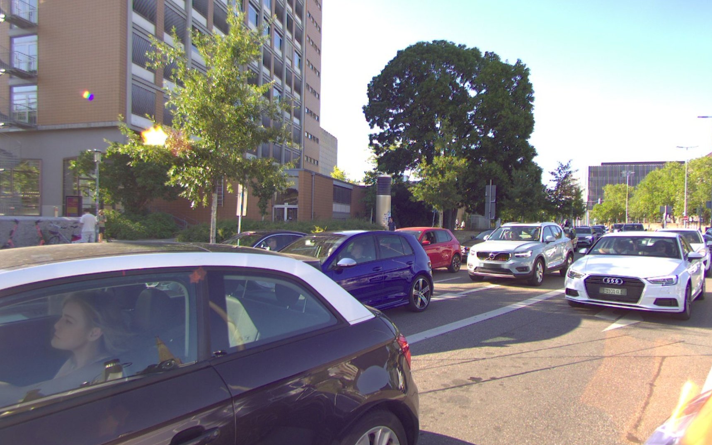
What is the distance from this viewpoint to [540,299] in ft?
27.6

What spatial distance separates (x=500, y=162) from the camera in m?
37.6

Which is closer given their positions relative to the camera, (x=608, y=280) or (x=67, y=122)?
(x=608, y=280)

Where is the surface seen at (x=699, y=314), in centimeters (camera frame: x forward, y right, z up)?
(706, 569, -146)

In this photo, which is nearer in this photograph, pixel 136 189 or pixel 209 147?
pixel 209 147

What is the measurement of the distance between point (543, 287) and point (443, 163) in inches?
385

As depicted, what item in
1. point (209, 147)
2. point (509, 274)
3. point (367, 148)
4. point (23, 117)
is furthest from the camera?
point (367, 148)

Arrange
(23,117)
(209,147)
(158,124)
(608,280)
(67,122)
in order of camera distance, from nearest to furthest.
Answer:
(608,280) < (158,124) < (209,147) < (67,122) < (23,117)

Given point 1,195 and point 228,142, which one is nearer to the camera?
point 228,142

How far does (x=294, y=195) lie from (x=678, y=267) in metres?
31.0

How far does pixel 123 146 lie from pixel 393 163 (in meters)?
37.1

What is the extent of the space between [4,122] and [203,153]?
27597mm

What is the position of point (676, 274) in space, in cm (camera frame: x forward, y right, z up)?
(672, 506, -80)

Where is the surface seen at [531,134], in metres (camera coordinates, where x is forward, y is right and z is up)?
(36.96, 15.46, 7.45)

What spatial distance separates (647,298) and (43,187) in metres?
36.7

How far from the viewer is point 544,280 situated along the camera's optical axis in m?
10.7

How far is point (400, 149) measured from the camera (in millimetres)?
45427

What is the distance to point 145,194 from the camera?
28280 mm

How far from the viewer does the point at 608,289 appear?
23.2 ft

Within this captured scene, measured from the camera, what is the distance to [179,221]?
31540mm

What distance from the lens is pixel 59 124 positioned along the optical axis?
29.1m

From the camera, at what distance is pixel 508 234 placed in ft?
41.7

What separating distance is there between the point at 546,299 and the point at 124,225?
2435 cm
